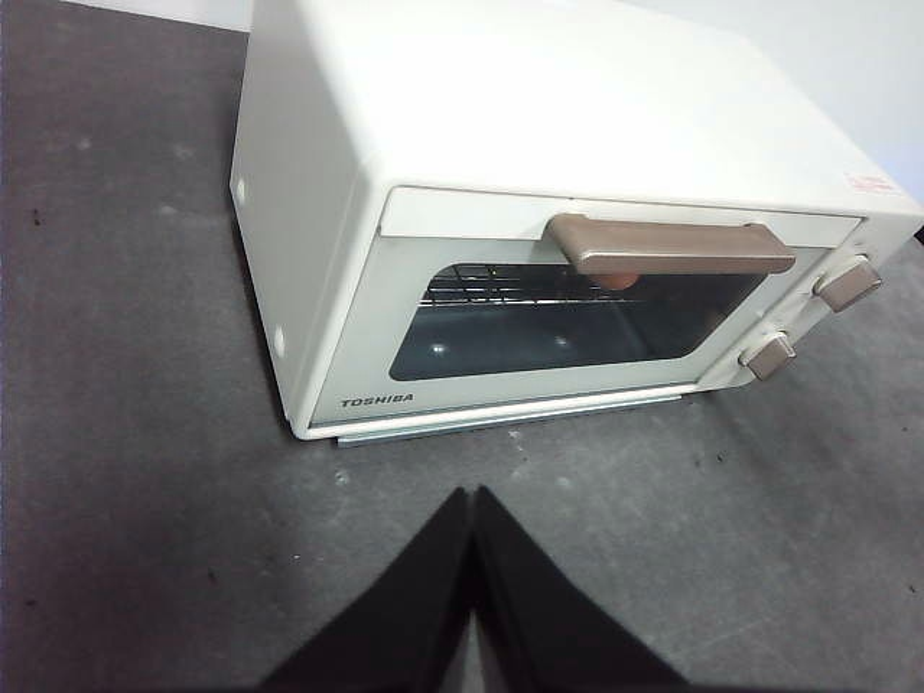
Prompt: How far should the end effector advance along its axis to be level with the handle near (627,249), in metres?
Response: 0.166 metres

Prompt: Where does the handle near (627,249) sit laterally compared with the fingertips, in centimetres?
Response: 6.3 centimetres to the right

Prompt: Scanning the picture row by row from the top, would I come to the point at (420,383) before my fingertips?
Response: yes

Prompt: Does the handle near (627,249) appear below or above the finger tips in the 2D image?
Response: above

